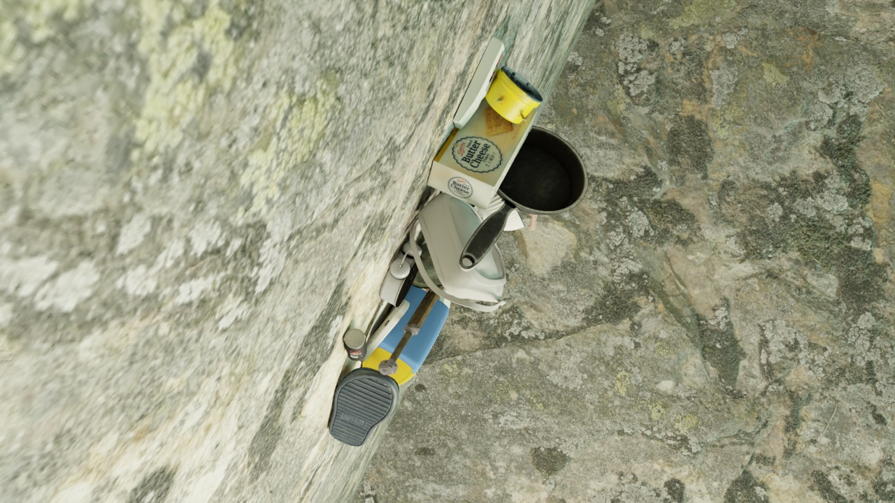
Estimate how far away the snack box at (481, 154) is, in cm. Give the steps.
Edges: (537, 109), (483, 208)
True size across the line of sight ≈ 18.2 cm
Size in the image = √((537 - 483)² + (208 - 109)²) = 113 px
Focal length ≈ 640 px
Depth = focal length · true size / size in the image = 640 · 18.2 / 113 = 103.1 cm
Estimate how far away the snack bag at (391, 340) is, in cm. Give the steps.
Edges: (448, 301), (396, 382)
True size across the line of sight ≈ 18.9 cm
Size in the image = √((448 - 396)² + (382 - 301)²) = 96 px
Depth = focal length · true size / size in the image = 640 · 18.9 / 96 = 126.0 cm
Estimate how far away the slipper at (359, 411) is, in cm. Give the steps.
Edges: (377, 370), (341, 442)
True size across the line of sight ≈ 14.1 cm
Size in the image = √((377 - 341)² + (442 - 370)²) = 80 px
Depth = focal length · true size / size in the image = 640 · 14.1 / 80 = 112.8 cm
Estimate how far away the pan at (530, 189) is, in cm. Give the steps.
Edges: (546, 129), (467, 269)
True size across the line of sight ≈ 26.2 cm
Size in the image = √((546 - 467)² + (269 - 129)²) = 161 px
Depth = focal length · true size / size in the image = 640 · 26.2 / 161 = 104.1 cm
